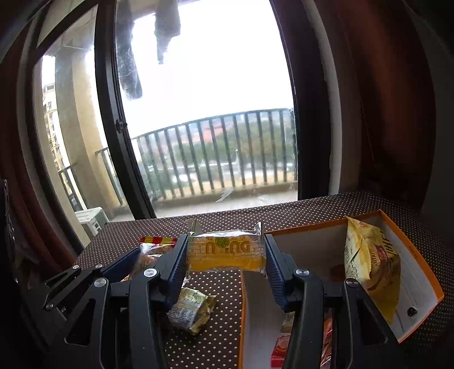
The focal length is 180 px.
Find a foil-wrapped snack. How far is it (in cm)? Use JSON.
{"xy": [191, 309], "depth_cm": 24.5}
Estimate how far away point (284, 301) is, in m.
0.066
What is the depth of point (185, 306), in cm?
25.2
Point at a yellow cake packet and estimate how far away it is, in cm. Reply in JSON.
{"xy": [226, 253], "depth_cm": 10.8}
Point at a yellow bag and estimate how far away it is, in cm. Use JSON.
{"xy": [369, 264], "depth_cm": 14.2}
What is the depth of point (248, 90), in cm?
58.1
